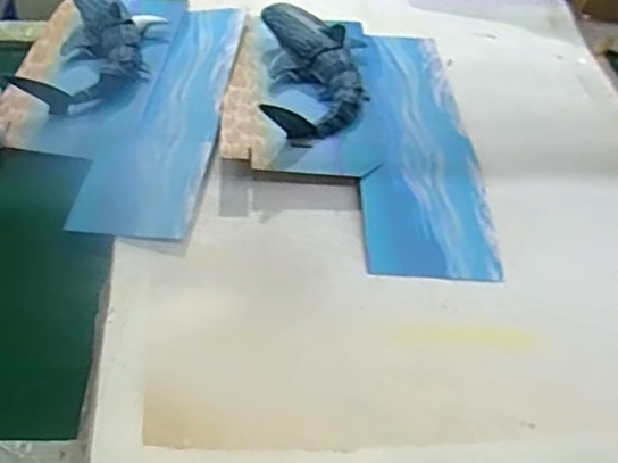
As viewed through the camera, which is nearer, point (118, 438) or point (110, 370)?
point (118, 438)

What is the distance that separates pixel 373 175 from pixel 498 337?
21.6 cm

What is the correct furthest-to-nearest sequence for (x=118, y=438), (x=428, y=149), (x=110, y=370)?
1. (x=428, y=149)
2. (x=110, y=370)
3. (x=118, y=438)

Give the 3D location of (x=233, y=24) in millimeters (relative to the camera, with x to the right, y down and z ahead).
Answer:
(-108, -276, 917)

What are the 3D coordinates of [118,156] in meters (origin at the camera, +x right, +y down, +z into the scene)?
(-0.218, -0.086, 0.730)

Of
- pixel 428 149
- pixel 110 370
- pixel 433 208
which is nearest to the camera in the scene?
pixel 110 370

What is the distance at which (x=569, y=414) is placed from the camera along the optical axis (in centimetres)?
57.2

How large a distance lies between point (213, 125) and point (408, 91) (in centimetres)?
25.2

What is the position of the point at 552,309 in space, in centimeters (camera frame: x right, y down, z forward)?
(21.9, 7.7, 64.9)

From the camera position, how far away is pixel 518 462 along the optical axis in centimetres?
53.3

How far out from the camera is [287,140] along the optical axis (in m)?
0.746

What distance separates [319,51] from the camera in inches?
32.56

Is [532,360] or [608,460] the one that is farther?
[532,360]

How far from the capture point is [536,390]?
585mm

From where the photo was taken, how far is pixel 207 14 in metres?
0.942

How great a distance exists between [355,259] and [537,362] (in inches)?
7.35

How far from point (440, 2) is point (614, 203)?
42.9 centimetres

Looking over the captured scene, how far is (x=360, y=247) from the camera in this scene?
67.6 centimetres

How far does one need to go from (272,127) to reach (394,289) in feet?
0.792

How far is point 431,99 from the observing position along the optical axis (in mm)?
855

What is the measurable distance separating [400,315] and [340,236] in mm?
105

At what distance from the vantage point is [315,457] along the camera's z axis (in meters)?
0.498

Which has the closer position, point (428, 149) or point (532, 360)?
point (532, 360)
